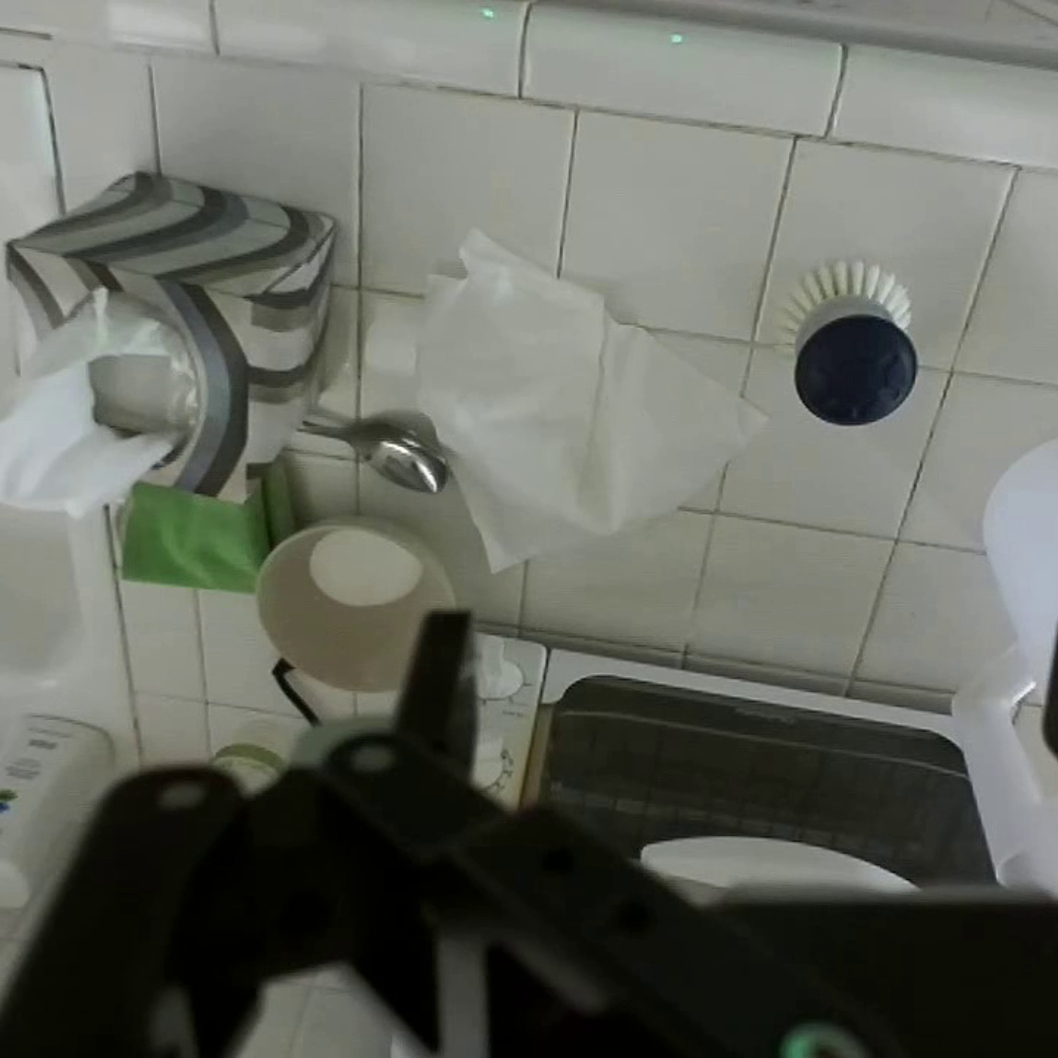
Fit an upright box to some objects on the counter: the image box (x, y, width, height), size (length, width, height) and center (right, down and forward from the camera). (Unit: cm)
- white paper towel: [416, 232, 350, 340]; [19.6, 16.6, 3.2]; [0.7, -5.4, 63.6] cm

